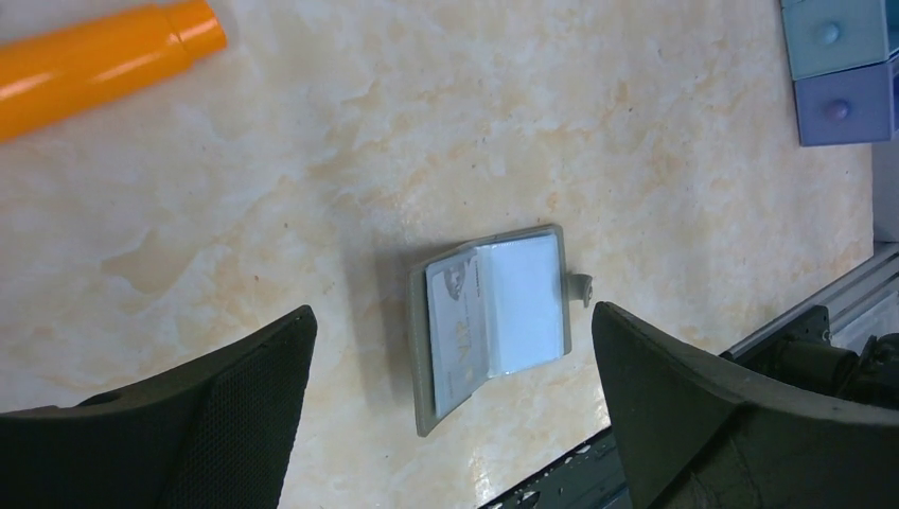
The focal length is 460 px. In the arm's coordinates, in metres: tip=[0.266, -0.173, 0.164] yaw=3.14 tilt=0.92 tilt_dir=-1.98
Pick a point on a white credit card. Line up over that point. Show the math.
White credit card: pixel (460, 360)
Going straight down, the gripper lands at: (345, 274)
Error right in the image ≈ 0.067 m
Error up in the image ≈ -0.055 m
Image right, in the arm's axes = (cos(yaw), sin(yaw)) = (cos(3.14), sin(3.14)) = (-1.000, 0.002)
Image up, in the arm's axes = (-sin(yaw), cos(yaw)) = (-0.002, -1.000)
Move = error right × image right + error up × image up = 0.067 × (-1.000, 0.002) + (-0.055) × (-0.002, -1.000) = (-0.067, 0.055) m
Target = tip + move = (0.266, -0.173) + (-0.067, 0.055) = (0.199, -0.118) m
Distance to move = √((-0.067)² + 0.055²) = 0.087 m
Lined up before moving (within 0.02 m)? 0.087 ≥ 0.02, so no
